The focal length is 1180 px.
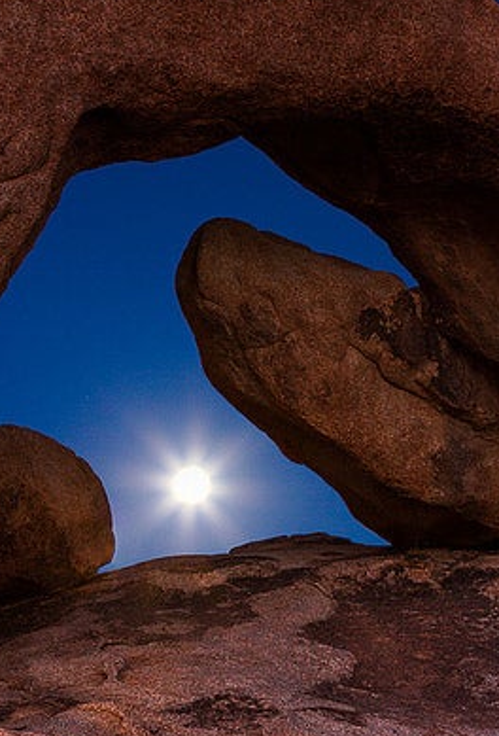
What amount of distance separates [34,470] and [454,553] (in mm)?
2417

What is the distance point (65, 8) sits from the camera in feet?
15.9

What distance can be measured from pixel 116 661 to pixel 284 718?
93 cm

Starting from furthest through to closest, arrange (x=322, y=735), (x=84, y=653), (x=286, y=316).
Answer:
(x=286, y=316) → (x=84, y=653) → (x=322, y=735)

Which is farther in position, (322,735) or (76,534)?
(76,534)

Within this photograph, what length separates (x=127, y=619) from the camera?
580 cm

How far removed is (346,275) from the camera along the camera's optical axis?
668 cm

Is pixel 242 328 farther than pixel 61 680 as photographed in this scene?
Yes

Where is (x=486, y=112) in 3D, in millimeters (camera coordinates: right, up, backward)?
(1133, 1217, -5974)

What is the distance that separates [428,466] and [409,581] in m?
0.67

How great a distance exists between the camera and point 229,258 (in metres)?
6.57

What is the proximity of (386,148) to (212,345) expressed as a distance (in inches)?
55.7

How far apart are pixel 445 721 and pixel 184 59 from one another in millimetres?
2998

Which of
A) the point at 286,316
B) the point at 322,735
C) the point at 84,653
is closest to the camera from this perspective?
the point at 322,735

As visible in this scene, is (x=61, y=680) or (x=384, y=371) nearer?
(x=61, y=680)

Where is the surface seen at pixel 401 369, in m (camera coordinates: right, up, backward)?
(0.83, -0.02, -6.60)

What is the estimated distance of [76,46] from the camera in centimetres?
489

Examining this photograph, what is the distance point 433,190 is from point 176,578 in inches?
98.2

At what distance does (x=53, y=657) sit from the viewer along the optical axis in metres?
5.30

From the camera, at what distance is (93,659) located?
5.23m

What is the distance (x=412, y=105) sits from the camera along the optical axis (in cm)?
587

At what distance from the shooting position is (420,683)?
17.3ft

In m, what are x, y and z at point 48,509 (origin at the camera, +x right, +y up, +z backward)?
(-1.11, -0.78, -6.42)
